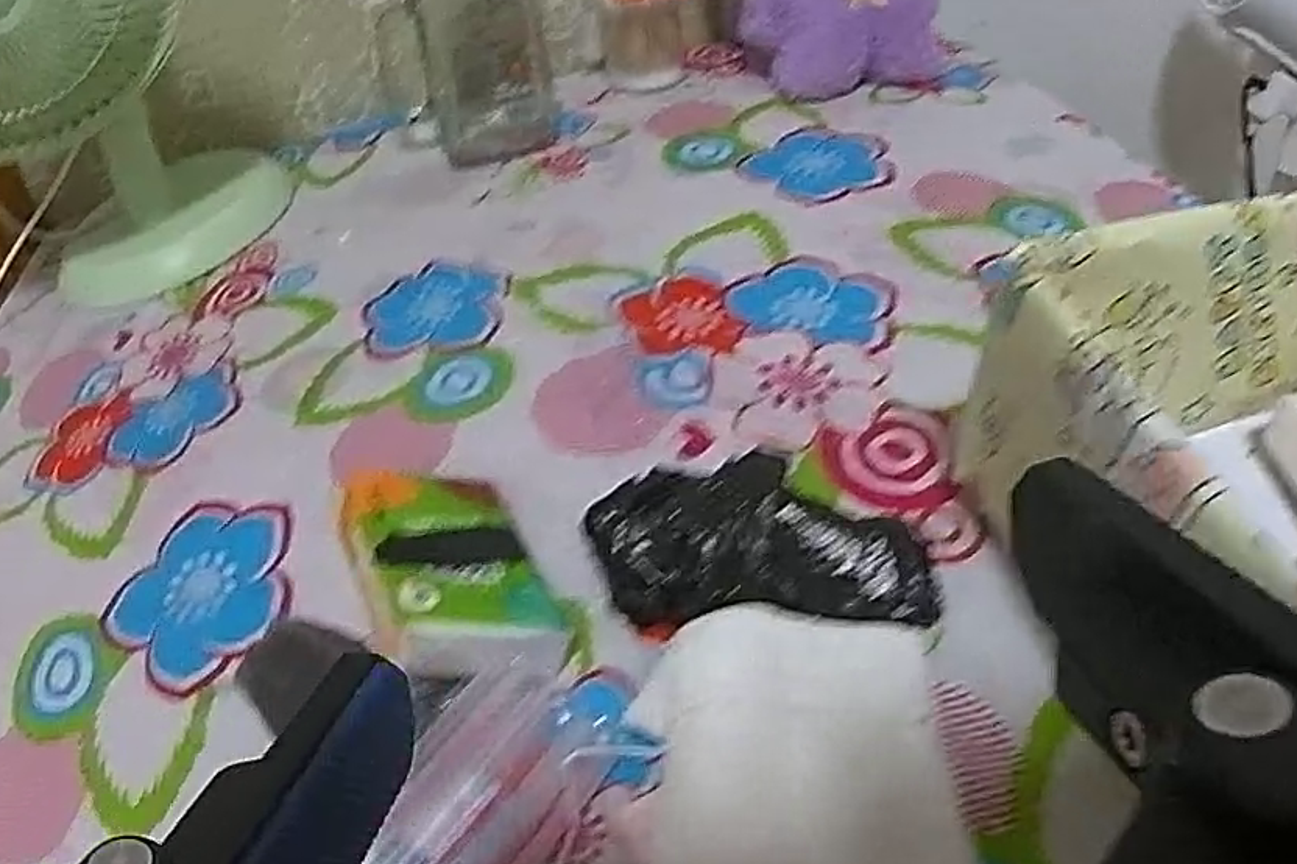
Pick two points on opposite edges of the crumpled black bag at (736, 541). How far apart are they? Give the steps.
True size: about 9.9 cm
Edges: (587, 544), (919, 538)
Size in the image = sqrt((919 - 587)^2 + (544 - 538)^2) = 332 px
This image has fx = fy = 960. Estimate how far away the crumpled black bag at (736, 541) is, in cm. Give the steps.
Distance = focal length * true size / size in the image = 960 * 9.9 / 332 = 28.6 cm
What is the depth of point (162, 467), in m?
0.354
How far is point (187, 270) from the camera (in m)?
0.477
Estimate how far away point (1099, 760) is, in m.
0.240
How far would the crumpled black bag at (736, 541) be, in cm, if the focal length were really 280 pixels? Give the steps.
Distance = focal length * true size / size in the image = 280 * 9.9 / 332 = 8.3 cm
